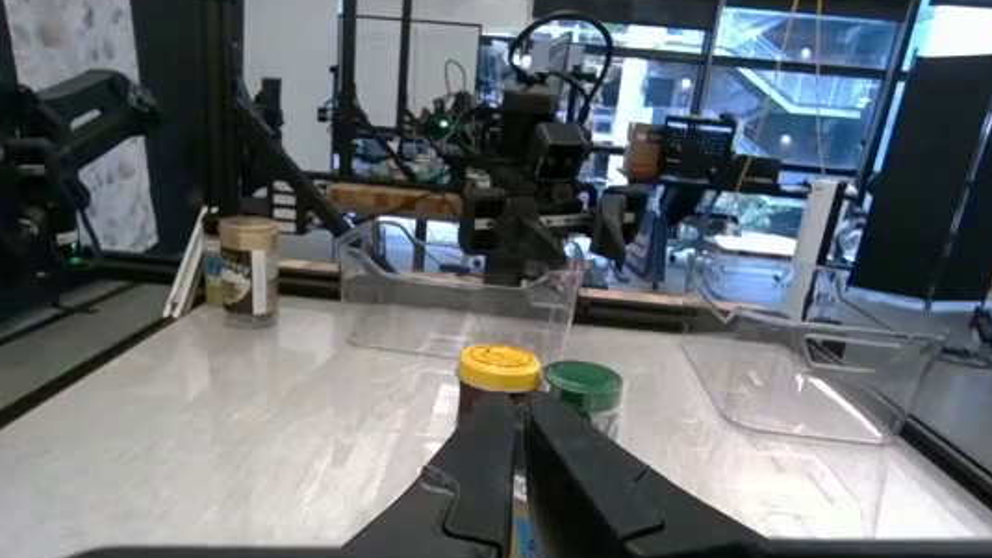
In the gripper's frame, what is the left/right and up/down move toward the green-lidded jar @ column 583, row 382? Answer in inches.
In the gripper's own frame, pointing the fingers straight at the green-lidded jar @ column 583, row 382 calls for a shift of 2.0 inches to the right and 3.5 inches down.
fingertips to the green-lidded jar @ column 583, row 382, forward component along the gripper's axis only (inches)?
7.8 inches ahead.
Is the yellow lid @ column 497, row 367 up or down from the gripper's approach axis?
For pointing at the yellow lid @ column 497, row 367, the required vertical shift in the end effector's frame is down.
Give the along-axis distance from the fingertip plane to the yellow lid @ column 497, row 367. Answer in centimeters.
20.8 centimeters in the pointing direction.
